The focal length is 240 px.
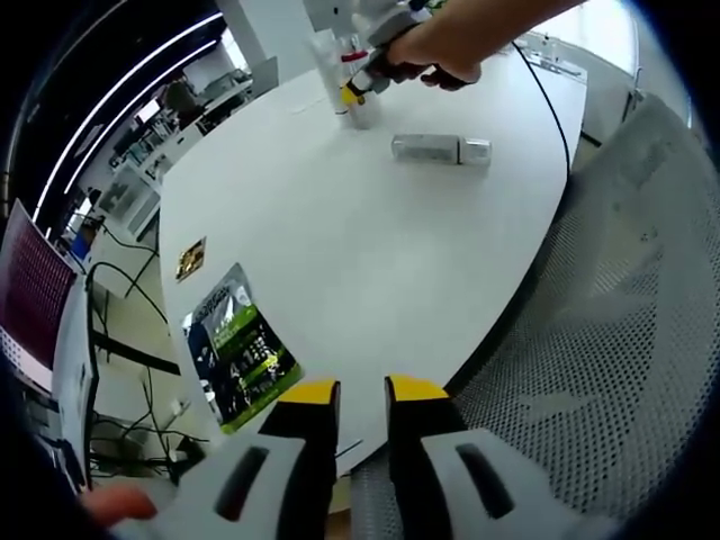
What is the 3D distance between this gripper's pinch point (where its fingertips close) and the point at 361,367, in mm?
53

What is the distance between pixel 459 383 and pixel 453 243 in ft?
0.393

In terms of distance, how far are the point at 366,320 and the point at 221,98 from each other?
290.4cm

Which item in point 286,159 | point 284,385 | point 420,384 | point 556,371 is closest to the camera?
point 420,384

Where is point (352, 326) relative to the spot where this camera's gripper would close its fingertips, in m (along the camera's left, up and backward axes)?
(0.007, 0.005, -0.065)

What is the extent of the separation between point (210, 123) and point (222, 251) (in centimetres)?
271.7

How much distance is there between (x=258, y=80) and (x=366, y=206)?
228.5 cm

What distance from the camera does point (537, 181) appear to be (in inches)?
8.41

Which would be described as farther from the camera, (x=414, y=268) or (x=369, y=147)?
(x=369, y=147)

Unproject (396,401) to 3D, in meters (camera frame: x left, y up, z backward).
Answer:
(-0.013, -0.052, -0.084)

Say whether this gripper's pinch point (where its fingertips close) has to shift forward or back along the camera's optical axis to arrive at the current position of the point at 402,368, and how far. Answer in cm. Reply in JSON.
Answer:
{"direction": "forward", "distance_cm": 4.0}

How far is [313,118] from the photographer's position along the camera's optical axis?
429mm

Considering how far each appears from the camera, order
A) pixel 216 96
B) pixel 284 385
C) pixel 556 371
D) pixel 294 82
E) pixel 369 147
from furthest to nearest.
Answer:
1. pixel 216 96
2. pixel 294 82
3. pixel 369 147
4. pixel 284 385
5. pixel 556 371

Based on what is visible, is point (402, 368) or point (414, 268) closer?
point (402, 368)

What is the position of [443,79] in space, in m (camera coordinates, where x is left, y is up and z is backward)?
(-0.097, 0.232, -0.206)

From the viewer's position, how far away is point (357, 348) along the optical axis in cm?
18.0

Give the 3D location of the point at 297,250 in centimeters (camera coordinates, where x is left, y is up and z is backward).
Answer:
(7.1, 2.1, -24.5)

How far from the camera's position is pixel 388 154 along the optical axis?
0.290m

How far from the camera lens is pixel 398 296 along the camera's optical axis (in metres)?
0.193

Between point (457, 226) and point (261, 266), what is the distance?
209mm

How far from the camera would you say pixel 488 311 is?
0.166m

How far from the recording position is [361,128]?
34.1cm

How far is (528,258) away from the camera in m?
0.177

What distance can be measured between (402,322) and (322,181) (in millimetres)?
211

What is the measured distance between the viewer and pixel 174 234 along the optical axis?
36.3 cm

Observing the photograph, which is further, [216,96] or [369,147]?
[216,96]

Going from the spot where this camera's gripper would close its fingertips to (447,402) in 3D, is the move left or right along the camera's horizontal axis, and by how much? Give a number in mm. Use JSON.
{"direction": "right", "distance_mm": 34}
